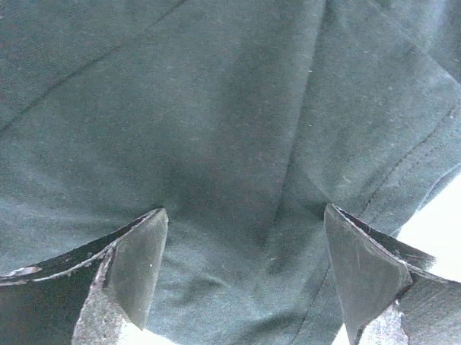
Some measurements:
From the end effector fingertips to the black cloth @ (239, 112) it is 0.05m.
